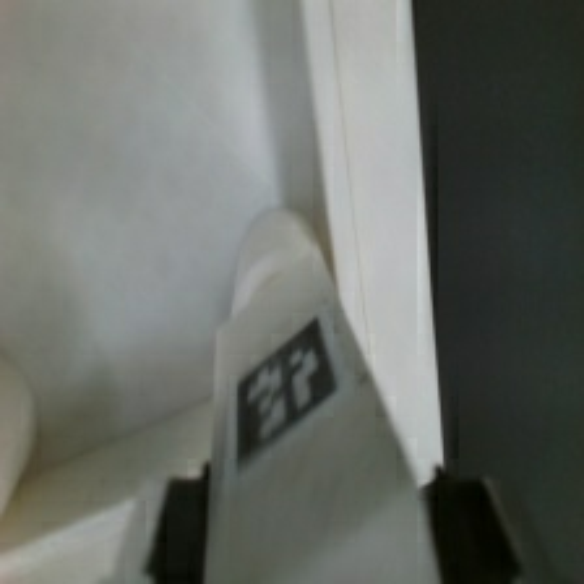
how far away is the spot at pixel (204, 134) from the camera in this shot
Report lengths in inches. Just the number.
5.6

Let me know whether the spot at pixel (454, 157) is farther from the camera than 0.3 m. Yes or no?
No.

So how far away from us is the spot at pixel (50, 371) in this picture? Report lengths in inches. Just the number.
6.3

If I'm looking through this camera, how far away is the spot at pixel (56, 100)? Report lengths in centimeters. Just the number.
13.8

